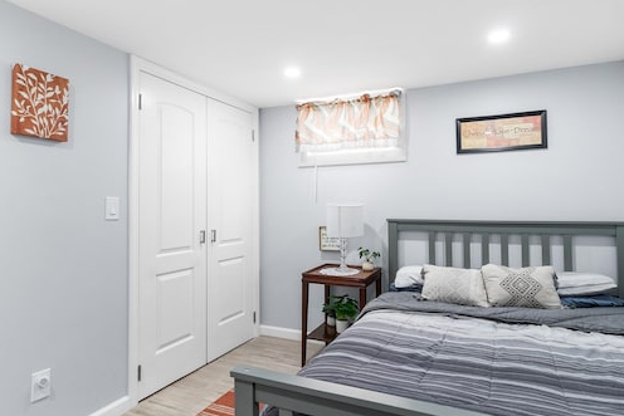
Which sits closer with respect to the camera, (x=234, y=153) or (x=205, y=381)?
(x=205, y=381)

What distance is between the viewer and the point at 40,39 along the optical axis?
2.02 meters

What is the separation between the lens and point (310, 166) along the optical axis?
3.71m

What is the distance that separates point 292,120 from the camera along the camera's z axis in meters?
3.79

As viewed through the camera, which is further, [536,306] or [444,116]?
[444,116]

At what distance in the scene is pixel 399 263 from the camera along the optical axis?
3.30 meters

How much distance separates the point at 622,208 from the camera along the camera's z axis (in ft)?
9.19

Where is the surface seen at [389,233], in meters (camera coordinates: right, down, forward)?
(0.64, 0.21, 3.31)

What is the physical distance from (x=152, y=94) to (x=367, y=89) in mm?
1728

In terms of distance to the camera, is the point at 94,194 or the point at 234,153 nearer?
the point at 94,194

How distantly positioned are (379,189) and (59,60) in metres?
2.46

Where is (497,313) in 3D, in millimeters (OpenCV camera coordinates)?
(1073, 615, 2295)

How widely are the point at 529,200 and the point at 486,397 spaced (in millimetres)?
2131

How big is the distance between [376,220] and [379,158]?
0.54 m

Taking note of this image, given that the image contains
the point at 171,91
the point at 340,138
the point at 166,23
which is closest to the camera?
the point at 166,23

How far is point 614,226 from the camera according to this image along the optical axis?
2.74 meters

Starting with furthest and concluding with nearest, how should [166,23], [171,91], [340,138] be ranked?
1. [340,138]
2. [171,91]
3. [166,23]

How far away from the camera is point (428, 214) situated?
10.8ft

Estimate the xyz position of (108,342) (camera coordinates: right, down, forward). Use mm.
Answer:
(-1254, 831, 2339)

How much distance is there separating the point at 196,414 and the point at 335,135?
8.06 ft

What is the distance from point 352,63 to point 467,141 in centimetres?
113

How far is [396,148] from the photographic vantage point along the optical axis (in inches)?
134

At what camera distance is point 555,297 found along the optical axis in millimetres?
2445
